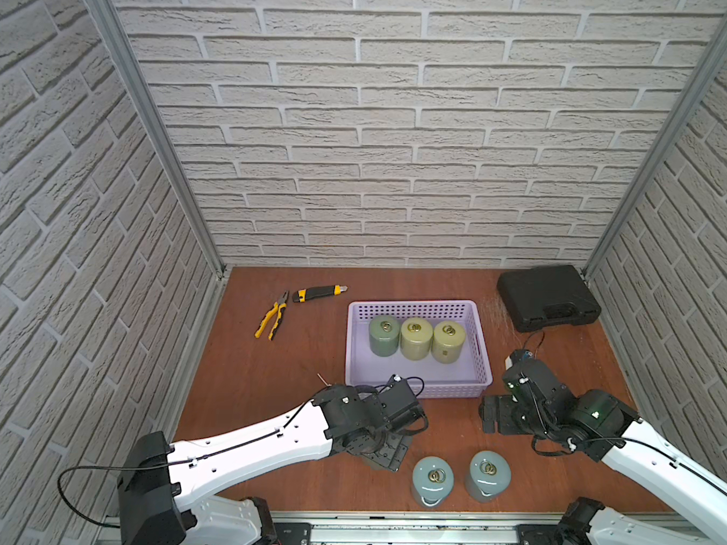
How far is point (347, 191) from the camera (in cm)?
105.7
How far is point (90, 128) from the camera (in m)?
0.714
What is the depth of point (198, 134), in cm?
93.4
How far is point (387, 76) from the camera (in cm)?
83.2
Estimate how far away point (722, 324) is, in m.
0.776
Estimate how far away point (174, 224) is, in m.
1.018
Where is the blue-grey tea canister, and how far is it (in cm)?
(434, 478), 74.6 cm
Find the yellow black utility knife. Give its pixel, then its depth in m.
(302, 295), 1.138 m
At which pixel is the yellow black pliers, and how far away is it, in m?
(280, 305), 1.117 m
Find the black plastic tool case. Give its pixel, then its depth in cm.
(534, 299), 107.3 cm
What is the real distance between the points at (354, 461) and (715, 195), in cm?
93.7
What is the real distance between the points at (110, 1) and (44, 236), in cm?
47.3
